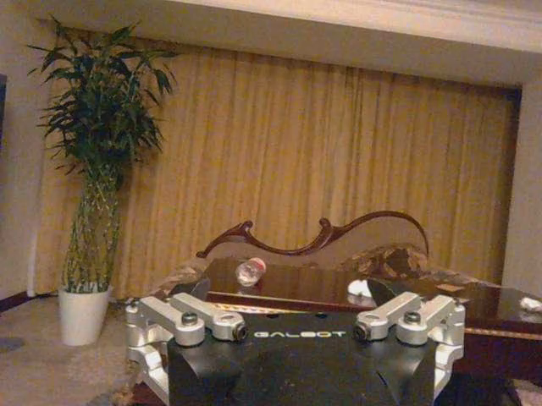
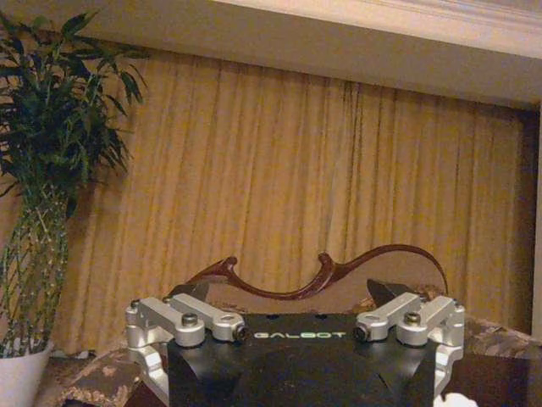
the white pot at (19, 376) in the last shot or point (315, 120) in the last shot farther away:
point (315, 120) in the last shot
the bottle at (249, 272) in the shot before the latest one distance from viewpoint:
3.0 feet
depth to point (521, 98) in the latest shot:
8.2 feet
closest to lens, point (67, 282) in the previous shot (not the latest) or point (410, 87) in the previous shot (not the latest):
point (67, 282) in the previous shot (not the latest)
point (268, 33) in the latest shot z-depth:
6.8 feet
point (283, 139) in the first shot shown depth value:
9.6 feet
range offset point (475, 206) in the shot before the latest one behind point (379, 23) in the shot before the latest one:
2.9 feet
